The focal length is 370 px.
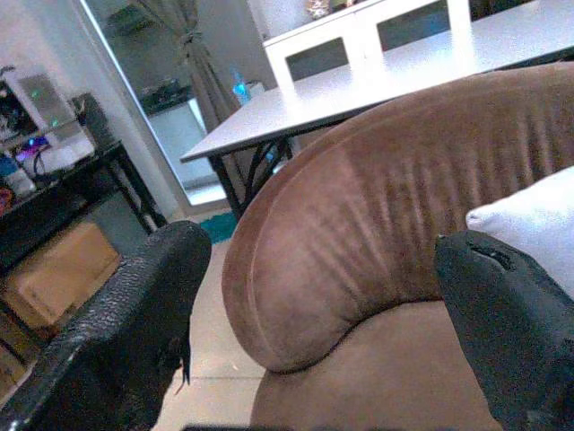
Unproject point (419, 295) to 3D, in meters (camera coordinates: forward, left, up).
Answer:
(0.672, -0.241, -0.147)

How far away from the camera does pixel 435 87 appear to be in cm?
64.4

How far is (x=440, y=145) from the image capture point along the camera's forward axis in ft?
1.946

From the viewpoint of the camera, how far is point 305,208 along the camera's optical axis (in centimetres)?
62.8

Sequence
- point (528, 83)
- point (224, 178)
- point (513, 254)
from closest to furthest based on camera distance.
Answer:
point (513, 254) → point (528, 83) → point (224, 178)

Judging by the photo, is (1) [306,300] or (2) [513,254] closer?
(2) [513,254]

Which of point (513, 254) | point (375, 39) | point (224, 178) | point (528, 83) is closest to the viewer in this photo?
point (513, 254)

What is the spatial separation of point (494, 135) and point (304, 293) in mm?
390

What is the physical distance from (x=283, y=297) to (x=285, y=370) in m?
0.140

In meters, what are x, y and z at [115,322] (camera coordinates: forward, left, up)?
(0.066, 0.031, -0.019)

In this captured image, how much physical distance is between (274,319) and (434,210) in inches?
12.56

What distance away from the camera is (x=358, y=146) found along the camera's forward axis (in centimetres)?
64.7

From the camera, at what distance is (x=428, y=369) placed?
0.540m

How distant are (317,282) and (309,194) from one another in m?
0.152

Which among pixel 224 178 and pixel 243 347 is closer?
pixel 243 347

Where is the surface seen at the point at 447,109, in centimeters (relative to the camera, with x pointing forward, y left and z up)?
(59.6, -26.2, 17.6)

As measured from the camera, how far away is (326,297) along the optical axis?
2.073 feet

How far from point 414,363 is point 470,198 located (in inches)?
10.73

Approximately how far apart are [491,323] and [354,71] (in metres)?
1.138

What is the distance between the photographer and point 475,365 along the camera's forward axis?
81 millimetres

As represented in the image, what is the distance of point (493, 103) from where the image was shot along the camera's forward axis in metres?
0.563

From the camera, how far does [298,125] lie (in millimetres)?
787
